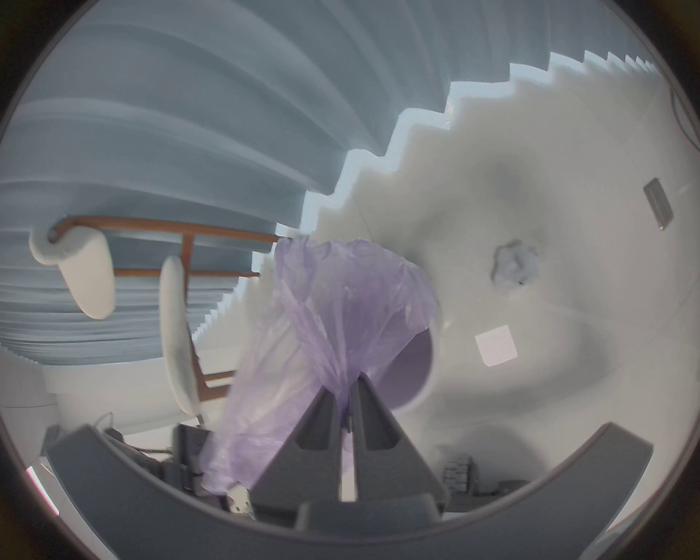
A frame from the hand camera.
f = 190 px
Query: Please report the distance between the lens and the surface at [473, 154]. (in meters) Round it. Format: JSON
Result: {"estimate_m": 0.37}
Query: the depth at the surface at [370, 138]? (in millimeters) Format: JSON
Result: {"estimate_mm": 401}
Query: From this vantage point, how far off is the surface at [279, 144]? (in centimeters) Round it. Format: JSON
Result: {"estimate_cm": 36}
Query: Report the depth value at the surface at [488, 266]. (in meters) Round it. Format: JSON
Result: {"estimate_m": 0.36}
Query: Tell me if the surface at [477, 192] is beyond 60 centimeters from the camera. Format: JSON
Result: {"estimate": false}
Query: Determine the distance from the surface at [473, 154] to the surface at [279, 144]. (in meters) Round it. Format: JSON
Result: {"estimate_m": 0.47}
